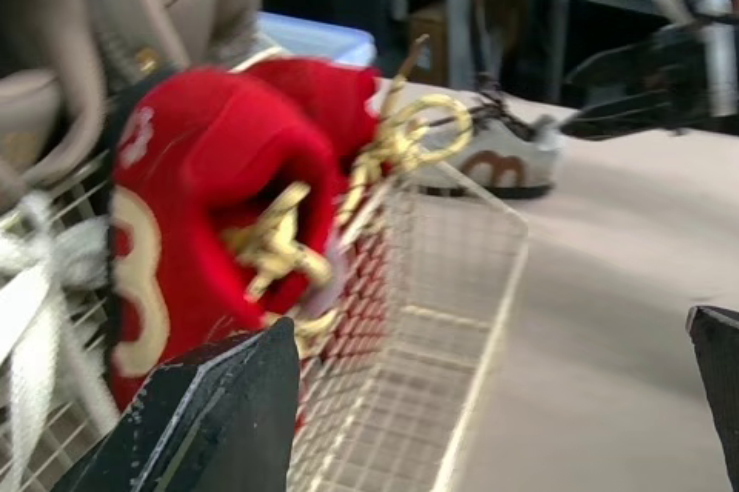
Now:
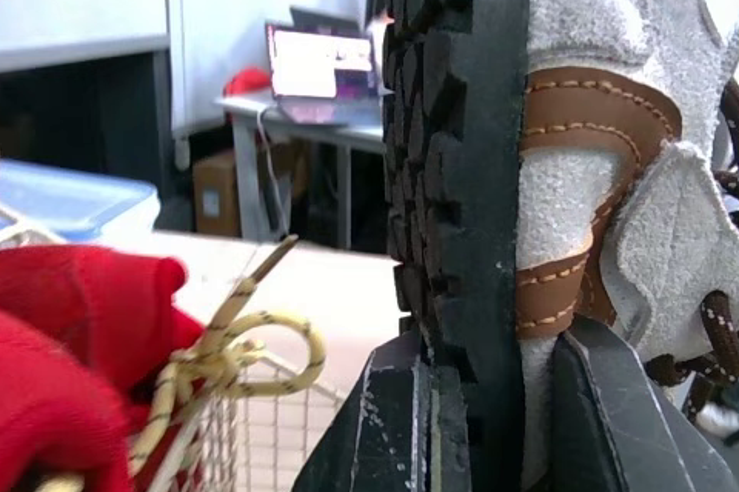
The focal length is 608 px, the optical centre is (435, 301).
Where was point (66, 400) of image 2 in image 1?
[303, 132]
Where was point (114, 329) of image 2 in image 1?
[331, 116]
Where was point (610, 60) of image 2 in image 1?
out of view
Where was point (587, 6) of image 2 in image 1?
out of view
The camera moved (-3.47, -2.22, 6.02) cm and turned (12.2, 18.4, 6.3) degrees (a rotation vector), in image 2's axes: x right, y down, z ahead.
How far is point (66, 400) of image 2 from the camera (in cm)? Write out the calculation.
Same point in image 1: (303, 132)
Lens distortion: small
Corrected for the turn = (303, 132) rotated by (-12.2, -18.4, -6.3) degrees = (71, 281)
Parallax in y = 281 − 400 = -119 px
Pixels from centre = 281 − 301 = -20 px
Depth = (focal length × move down − pixels from centre × move ahead) ÷ parallax = (608 × (-2.22) − (-20) × 6.02) ÷ (-119) = (-1349.76 − (-120.4)) ÷ (-119) = -1229.36 ÷ (-119) = 10.3 cm
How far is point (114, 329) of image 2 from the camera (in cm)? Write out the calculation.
Same point in image 1: (331, 116)
Lens distortion: small
Corrected for the turn = (331, 116) rotated by (-12.2, -18.4, -6.3) degrees = (104, 263)
Parallax in y = 263 − 329 = -66 px
Pixels from centre = 263 − 301 = -38 px
Depth = (focal length × move down − pixels from centre × move ahead) ÷ parallax = (608 × (-2.22) − (-38) × 6.02) ÷ (-66) = (-1349.76 − (-228.76)) ÷ (-66) = -1121 ÷ (-66) = 17.0 cm
